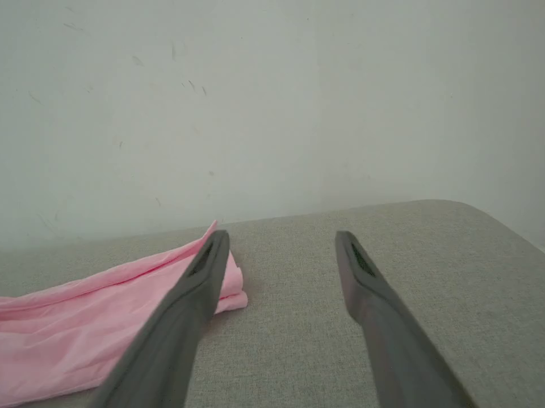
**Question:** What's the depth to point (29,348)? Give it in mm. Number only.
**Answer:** 243

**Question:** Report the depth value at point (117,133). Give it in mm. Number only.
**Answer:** 529

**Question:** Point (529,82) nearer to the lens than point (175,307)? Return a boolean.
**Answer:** False

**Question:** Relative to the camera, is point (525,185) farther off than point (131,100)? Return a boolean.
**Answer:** True

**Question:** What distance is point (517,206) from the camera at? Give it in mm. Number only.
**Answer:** 620

